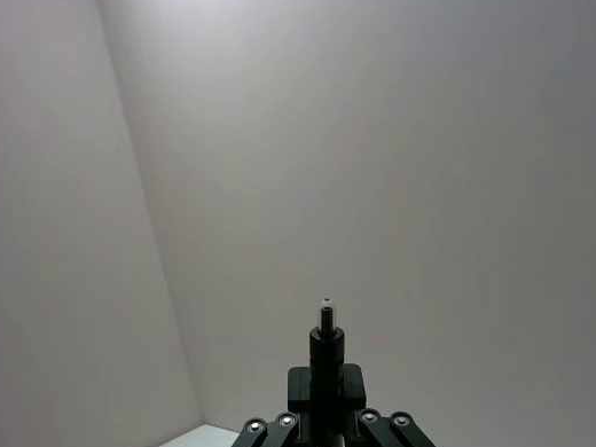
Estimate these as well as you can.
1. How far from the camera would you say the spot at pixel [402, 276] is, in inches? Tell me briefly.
Roughly 20.3 inches from the viewpoint.
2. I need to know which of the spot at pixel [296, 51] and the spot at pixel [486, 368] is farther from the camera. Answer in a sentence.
The spot at pixel [296, 51] is more distant.
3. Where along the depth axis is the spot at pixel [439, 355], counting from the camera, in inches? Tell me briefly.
Roughly 19.4 inches.
